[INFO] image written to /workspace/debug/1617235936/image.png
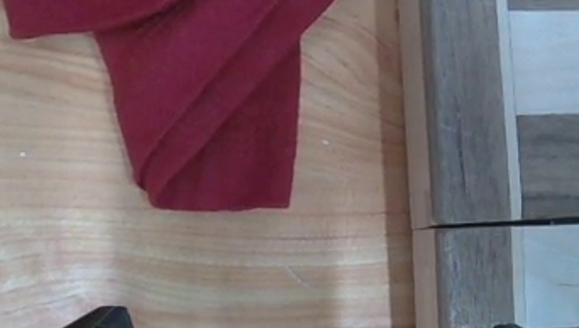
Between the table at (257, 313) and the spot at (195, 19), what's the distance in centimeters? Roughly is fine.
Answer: ~9 cm.
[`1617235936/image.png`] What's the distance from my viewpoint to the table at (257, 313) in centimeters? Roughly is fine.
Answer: ~22 cm.
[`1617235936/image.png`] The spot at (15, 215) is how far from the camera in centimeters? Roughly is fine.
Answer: ~21 cm.
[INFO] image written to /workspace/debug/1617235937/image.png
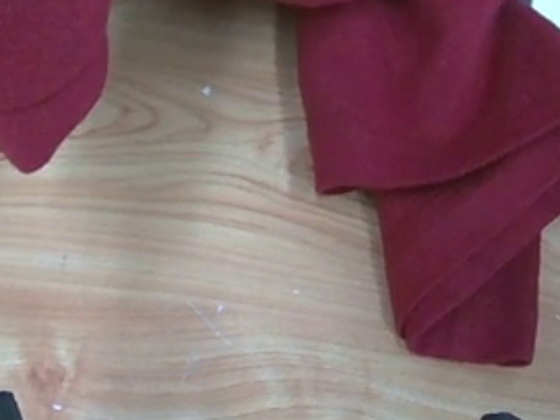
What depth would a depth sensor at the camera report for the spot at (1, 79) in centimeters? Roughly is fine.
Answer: ~17 cm.
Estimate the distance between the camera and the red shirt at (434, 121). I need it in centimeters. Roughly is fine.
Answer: ~29 cm.
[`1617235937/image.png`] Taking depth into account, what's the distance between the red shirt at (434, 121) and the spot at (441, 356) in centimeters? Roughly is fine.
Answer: ~8 cm.
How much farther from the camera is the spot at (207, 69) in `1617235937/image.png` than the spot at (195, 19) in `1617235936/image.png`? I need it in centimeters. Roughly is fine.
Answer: 13 cm.
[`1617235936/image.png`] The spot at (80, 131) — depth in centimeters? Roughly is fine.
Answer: ~22 cm.
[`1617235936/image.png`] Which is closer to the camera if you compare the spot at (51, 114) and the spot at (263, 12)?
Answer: The spot at (263, 12).
